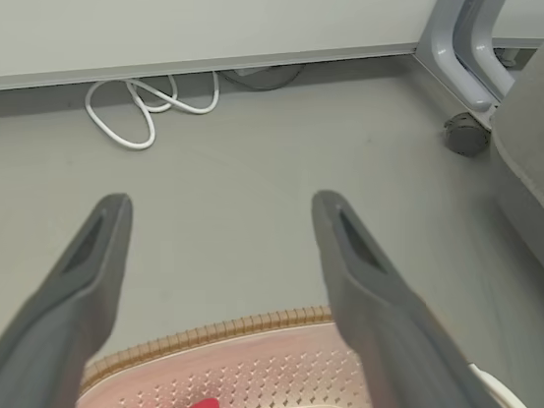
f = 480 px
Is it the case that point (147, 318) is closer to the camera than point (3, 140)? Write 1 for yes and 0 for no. 1
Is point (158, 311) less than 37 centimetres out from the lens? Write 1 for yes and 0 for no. 0
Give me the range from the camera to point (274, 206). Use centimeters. 61.2
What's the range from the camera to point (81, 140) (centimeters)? 63.1
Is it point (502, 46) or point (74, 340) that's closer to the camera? point (74, 340)
